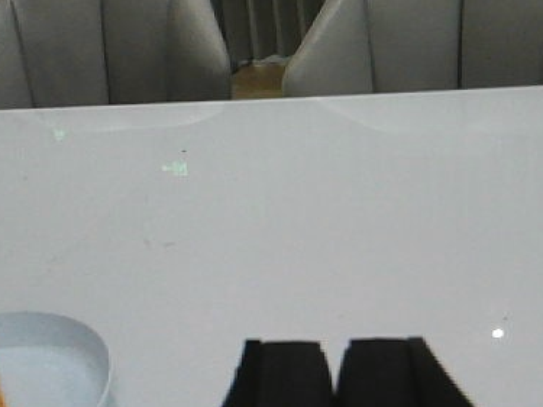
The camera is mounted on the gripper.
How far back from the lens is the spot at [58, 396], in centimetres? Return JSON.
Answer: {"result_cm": 42.7}
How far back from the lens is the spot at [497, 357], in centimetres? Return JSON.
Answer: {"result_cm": 40.6}
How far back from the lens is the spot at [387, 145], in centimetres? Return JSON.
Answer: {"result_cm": 73.3}
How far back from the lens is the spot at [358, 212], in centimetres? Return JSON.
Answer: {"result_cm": 59.8}
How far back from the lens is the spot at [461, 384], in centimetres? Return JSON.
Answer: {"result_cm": 39.0}
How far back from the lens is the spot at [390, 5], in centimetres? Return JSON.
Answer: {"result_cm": 103.2}
